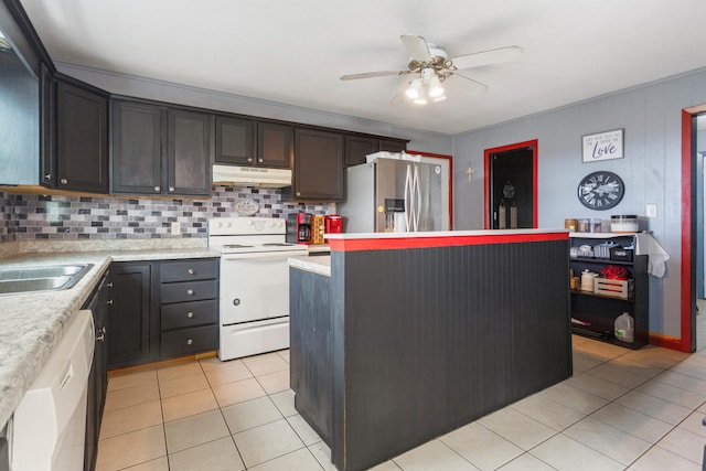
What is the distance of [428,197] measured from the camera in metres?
4.06

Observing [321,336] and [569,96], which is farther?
[569,96]

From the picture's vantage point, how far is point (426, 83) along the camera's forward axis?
265cm

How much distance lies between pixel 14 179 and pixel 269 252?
5.68 feet

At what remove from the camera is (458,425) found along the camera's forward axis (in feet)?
6.63

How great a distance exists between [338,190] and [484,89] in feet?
5.92

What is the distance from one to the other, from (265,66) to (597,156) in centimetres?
344

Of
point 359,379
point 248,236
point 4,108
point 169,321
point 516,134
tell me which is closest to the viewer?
point 359,379

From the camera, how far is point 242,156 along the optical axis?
11.2ft

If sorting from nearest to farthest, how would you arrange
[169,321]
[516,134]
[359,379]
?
1. [359,379]
2. [169,321]
3. [516,134]

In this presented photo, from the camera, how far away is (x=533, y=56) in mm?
2830

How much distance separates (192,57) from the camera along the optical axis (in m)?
2.83

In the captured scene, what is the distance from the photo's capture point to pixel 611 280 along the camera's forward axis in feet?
11.2

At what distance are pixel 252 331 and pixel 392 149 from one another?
8.88 ft

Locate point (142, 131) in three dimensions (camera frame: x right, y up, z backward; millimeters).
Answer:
(-1751, 864, -2980)

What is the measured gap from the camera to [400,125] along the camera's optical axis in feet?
15.7

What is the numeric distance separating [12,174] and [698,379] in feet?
16.1

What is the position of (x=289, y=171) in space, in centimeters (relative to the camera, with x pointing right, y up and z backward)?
(-64, 65, -363)

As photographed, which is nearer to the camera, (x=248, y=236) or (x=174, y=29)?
(x=174, y=29)

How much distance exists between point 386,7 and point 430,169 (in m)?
2.13

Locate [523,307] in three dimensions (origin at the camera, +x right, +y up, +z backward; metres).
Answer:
(1.11, -0.47, -2.33)

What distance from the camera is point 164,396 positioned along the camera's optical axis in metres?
2.40

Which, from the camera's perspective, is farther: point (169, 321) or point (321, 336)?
point (169, 321)
